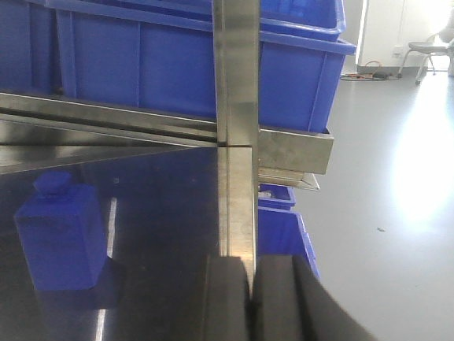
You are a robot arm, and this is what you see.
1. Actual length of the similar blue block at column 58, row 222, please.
Around 3.6 inches.
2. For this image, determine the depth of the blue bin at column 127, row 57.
Around 23.8 inches.
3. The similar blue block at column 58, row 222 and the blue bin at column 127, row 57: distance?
Around 15.5 inches.
